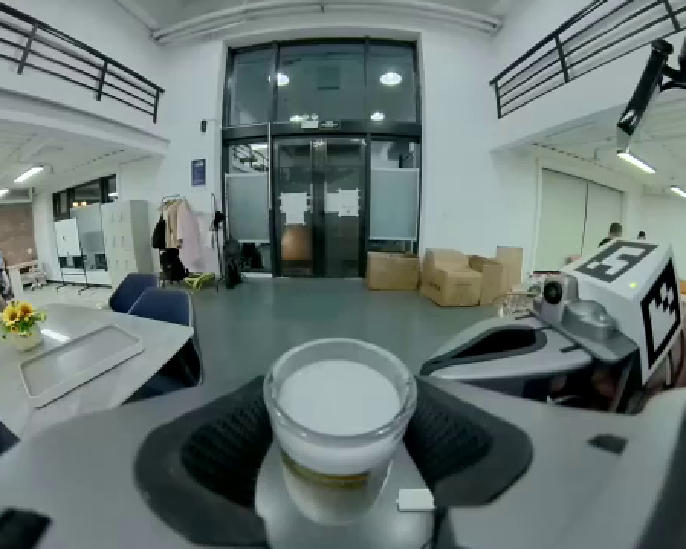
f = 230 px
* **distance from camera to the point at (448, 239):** 12.3 feet
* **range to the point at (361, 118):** 11.7 feet
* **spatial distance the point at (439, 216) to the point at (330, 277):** 7.2 feet
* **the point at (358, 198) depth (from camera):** 12.7 feet
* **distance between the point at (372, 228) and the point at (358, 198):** 1.9 feet
